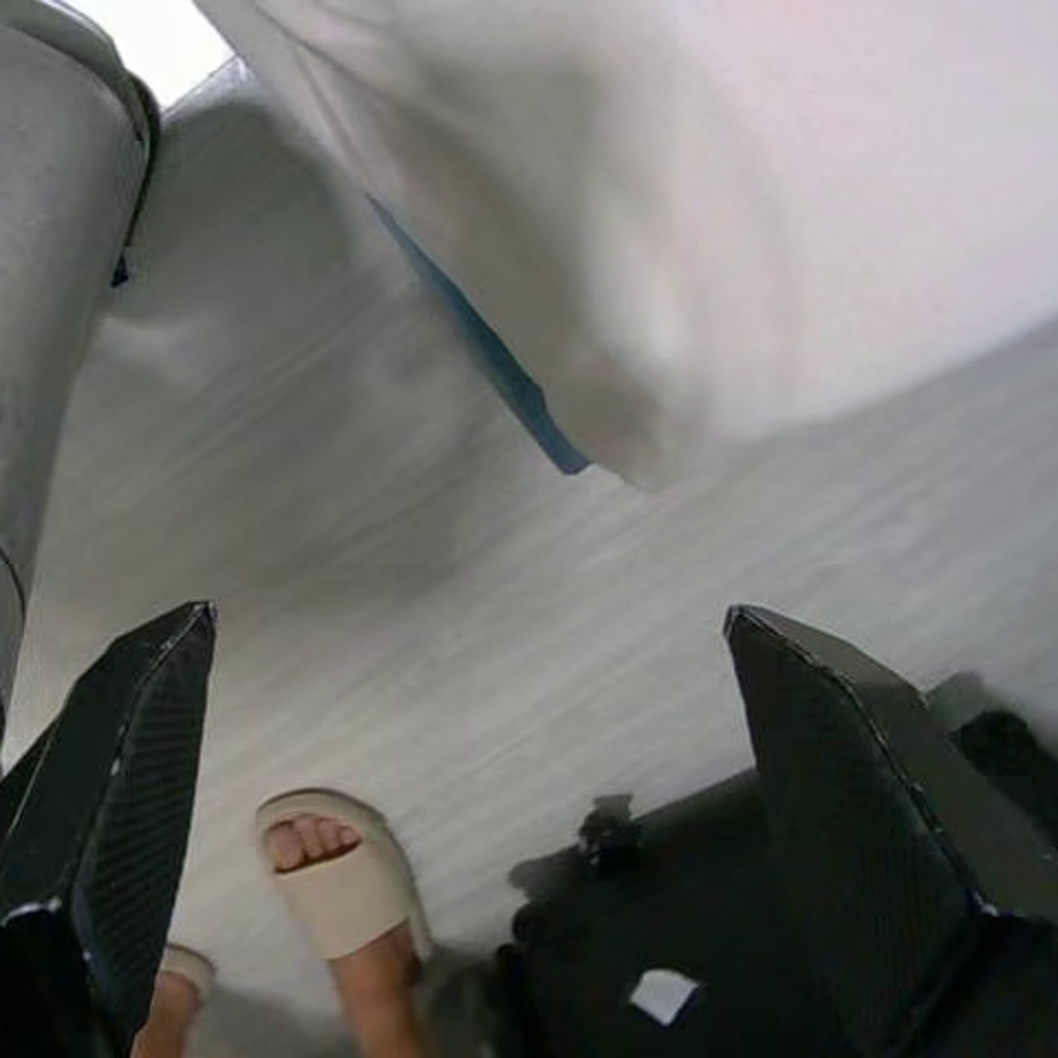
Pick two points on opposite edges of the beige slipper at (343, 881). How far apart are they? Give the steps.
Physical size ~ 9.8 cm
Edges: (291, 912), (400, 849)
Size in pixels = sqrt((400 - 291)**2 + (912 - 849)**2) = 126 px
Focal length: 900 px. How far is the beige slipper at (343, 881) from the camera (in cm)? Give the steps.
Depth = focal length * physical size / size in pixels = 900 * 9.8 / 126 = 70.0 cm
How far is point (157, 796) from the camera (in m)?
0.09
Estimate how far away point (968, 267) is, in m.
0.14
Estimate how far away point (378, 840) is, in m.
0.70
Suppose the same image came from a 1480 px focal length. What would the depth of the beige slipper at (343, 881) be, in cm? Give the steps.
Depth = focal length * physical size / size in pixels = 1480 * 9.8 / 126 = 115.1 cm
